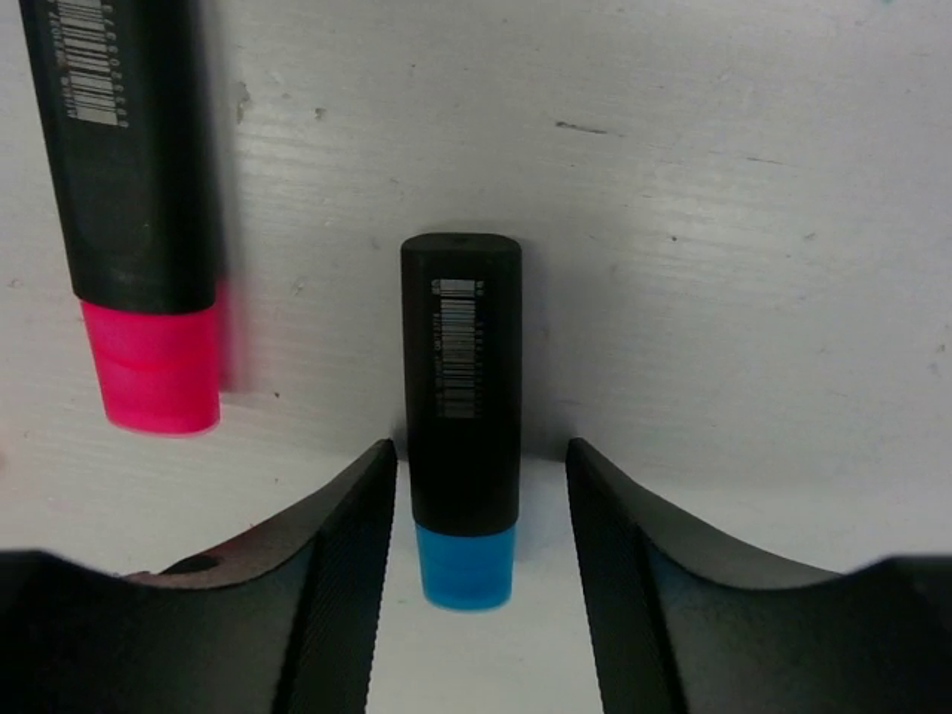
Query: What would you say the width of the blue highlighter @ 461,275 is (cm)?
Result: 2.5 centimeters
